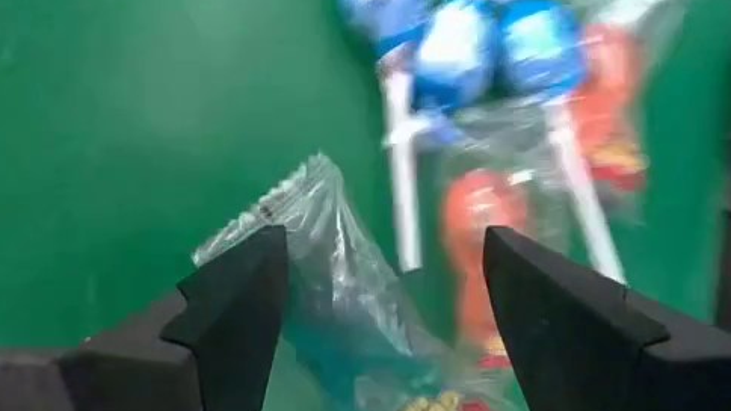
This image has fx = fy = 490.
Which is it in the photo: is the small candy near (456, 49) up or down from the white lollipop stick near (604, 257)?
Up
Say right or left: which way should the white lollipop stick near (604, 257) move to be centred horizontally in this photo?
Left
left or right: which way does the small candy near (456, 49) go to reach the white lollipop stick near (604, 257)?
Right
